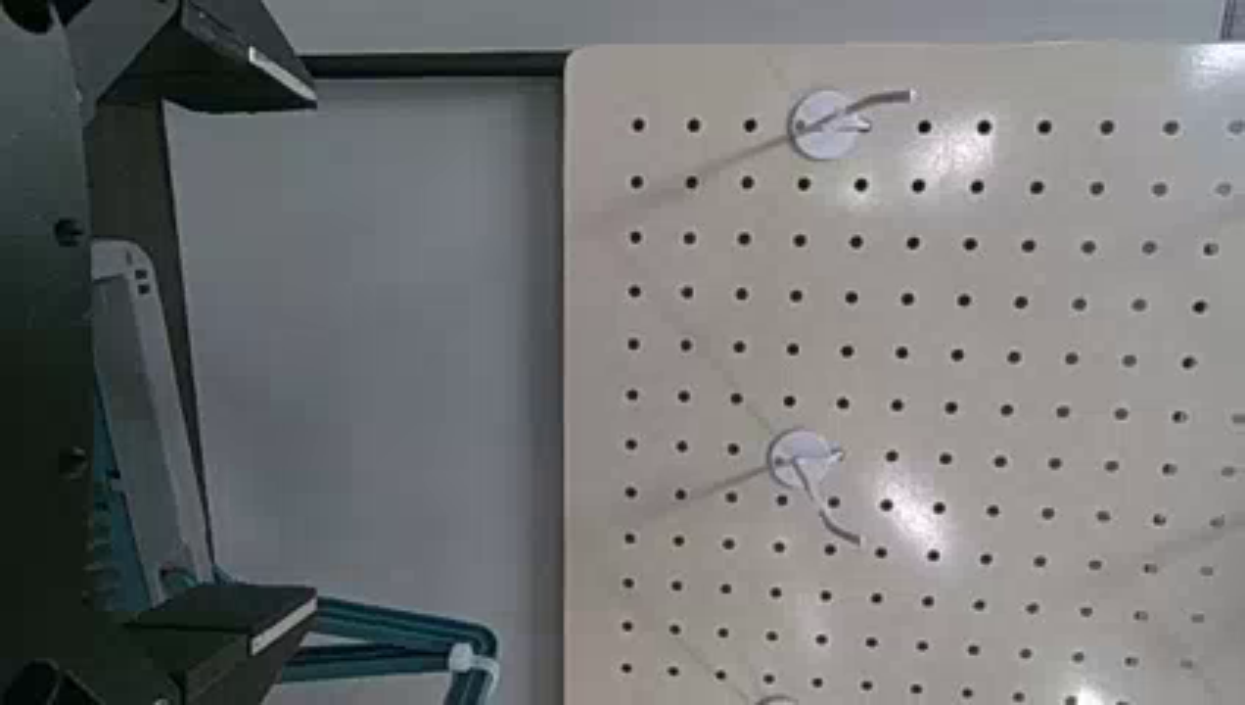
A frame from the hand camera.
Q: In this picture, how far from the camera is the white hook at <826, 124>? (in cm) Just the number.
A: 32.2
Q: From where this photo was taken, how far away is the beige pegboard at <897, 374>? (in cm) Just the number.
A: 34.3
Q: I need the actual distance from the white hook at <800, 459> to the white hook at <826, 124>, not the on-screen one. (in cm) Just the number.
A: 17.8
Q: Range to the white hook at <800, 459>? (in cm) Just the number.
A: 35.3
